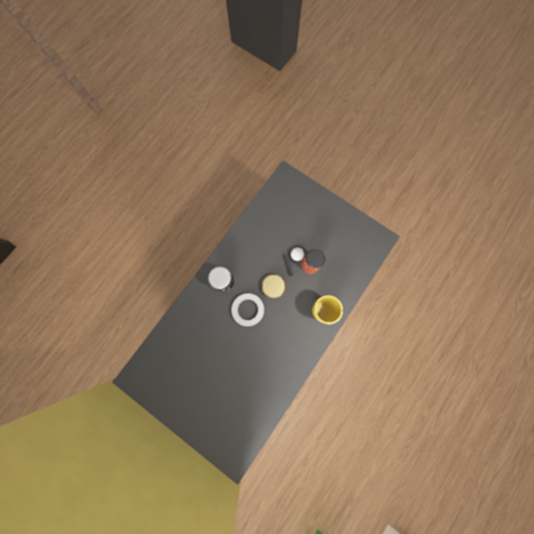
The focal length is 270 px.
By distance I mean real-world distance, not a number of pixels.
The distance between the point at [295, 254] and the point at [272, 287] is 14.6 centimeters.
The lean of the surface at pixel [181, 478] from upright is 0°.
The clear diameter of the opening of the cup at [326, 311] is 8.3 centimeters.
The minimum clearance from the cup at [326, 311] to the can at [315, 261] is 9.5 centimeters.
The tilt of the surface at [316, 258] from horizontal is 0°.
